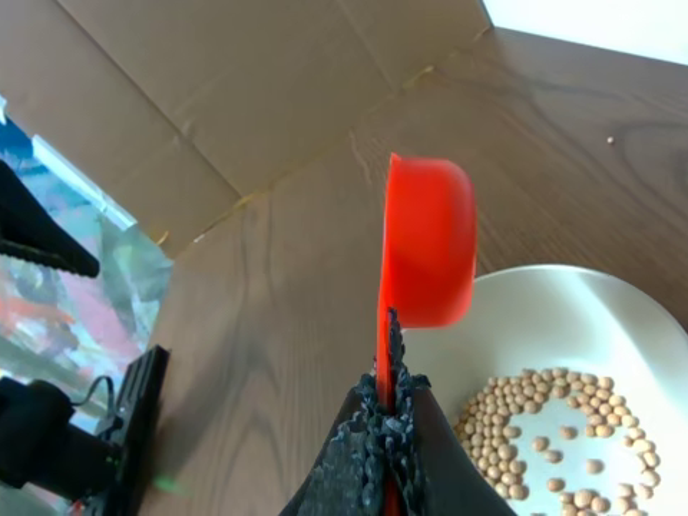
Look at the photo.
distance camera the spot at 622,417
Tell me briefly.
Answer: Approximately 8.9 inches.
Looking at this photo, what's the depth of the spot at 89,102? Answer in a sentence.
Answer: The spot at 89,102 sits about 34.4 inches away.
How much larger is the depth of the spot at 222,43 than that of the spot at 657,32? Tell me briefly.
Answer: Roughly 14.8 inches.
